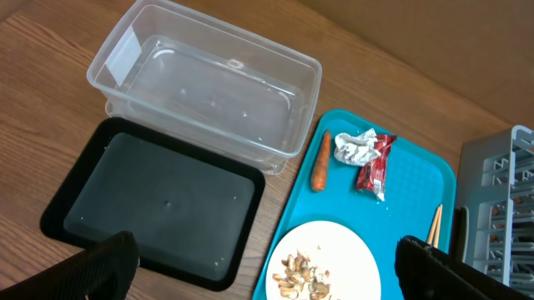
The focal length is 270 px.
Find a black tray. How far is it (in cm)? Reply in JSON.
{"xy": [158, 204], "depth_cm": 41.9}
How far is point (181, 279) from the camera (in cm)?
38.6
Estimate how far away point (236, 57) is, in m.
0.503
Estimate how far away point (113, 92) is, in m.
0.385
